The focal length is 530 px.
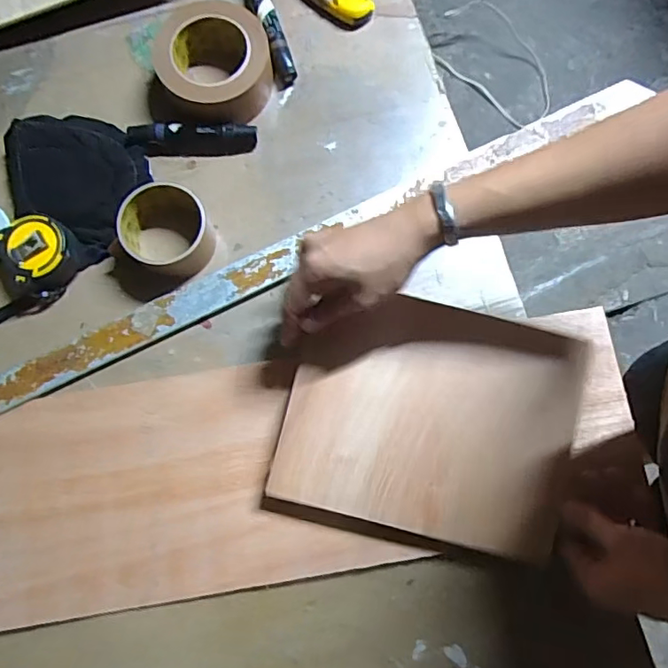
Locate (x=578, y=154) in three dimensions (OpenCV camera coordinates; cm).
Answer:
(16.3, -12.0, 35.4)

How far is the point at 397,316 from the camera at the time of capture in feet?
1.589

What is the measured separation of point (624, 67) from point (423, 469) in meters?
1.485

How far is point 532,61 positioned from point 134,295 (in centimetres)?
137.2

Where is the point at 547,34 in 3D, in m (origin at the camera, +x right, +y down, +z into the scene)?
(0.586, -0.821, 1.452)

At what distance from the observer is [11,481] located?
49.7 cm

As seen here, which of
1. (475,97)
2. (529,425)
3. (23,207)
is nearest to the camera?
(529,425)

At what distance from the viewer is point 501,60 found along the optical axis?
1.433m

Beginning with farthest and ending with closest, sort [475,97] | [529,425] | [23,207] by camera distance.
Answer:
[475,97] → [23,207] → [529,425]

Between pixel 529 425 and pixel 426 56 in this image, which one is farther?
pixel 426 56

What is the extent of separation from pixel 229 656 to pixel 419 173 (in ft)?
1.630

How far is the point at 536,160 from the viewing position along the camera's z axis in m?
0.366

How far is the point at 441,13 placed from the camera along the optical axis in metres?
1.469

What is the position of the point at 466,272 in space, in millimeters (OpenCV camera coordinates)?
(132, -61, 530)

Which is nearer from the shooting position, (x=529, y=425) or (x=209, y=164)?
(x=529, y=425)

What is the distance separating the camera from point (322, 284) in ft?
1.343

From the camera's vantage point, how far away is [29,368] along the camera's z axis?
0.509 metres

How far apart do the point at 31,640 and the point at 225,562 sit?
0.606 feet

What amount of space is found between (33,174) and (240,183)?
208mm

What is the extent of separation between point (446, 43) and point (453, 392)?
1298mm

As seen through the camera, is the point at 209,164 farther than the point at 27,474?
Yes

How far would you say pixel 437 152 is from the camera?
0.557m

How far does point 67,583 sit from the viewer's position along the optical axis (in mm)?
481
